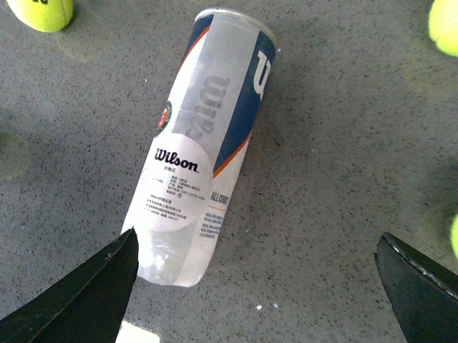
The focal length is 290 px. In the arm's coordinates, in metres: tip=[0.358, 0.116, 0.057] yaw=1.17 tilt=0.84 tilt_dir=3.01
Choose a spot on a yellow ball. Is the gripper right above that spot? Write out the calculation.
Yellow ball: at (46, 16)
Spot straight below the gripper: (289, 248)
Gap right in the picture ~ -0.264 m
Gap up in the picture ~ 0.263 m
Picture right, in the arm's axes = (cos(yaw), sin(yaw)) = (cos(1.17), sin(1.17)) = (0.390, 0.921)
Picture up, in the arm's axes = (-sin(yaw), cos(yaw)) = (-0.921, 0.390)
Move = gap right * picture right + gap up * picture up = -0.264 * (0.390, 0.921) + 0.263 * (-0.921, 0.390) = (-0.345, -0.141) m
Target = tip + move = (0.358, 0.116) + (-0.345, -0.141) = (0.013, -0.025) m
Distance to move = sqrt((-0.345)**2 + (-0.141)**2) = 0.373 m
Lined up (within 0.02 m)? 0.373 >= 0.02, so no
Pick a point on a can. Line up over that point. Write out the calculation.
Can: at (193, 163)
Spot straight below the gripper: (289, 248)
Gap right in the picture ~ -0.057 m
Gap up in the picture ~ 0.056 m
Picture right, in the arm's axes = (cos(yaw), sin(yaw)) = (cos(1.17), sin(1.17)) = (0.390, 0.921)
Picture up, in the arm's axes = (-sin(yaw), cos(yaw)) = (-0.921, 0.390)
Move = gap right * picture right + gap up * picture up = -0.057 * (0.390, 0.921) + 0.056 * (-0.921, 0.390) = (-0.074, -0.031) m
Target = tip + move = (0.358, 0.116) + (-0.074, -0.031) = (0.284, 0.085) m
Distance to move = sqrt((-0.074)**2 + (-0.031)**2) = 0.080 m
Lined up already (within 0.02 m)? 0.080 >= 0.02, so no
